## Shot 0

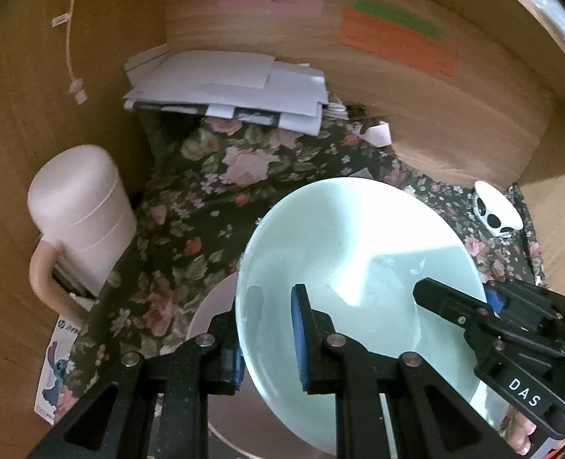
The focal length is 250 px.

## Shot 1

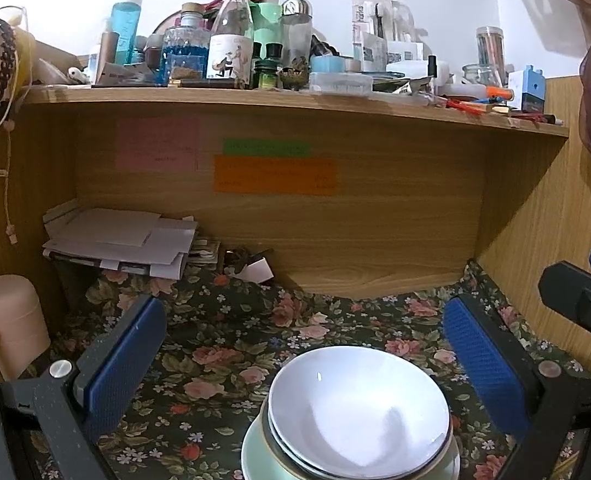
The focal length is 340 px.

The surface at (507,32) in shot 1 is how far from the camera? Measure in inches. 19.8 inches
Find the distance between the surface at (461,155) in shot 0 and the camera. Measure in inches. 15.5 inches
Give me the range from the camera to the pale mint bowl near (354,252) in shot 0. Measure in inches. 5.8 inches
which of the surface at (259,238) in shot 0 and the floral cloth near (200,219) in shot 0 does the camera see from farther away the floral cloth near (200,219) in shot 0
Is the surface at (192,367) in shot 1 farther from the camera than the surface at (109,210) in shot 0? yes
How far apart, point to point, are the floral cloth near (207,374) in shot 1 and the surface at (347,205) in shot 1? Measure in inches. 14.2 inches
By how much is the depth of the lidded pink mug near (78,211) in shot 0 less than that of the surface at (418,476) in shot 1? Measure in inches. 2.4 inches
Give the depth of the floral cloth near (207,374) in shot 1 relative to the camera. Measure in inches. 15.9 inches
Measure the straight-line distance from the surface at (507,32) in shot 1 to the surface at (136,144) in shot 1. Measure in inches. 30.3 inches
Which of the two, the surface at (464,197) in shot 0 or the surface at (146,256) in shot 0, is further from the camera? the surface at (464,197) in shot 0
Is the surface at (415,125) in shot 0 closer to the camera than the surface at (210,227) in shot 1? yes
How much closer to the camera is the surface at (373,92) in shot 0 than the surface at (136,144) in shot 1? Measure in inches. 6.6 inches
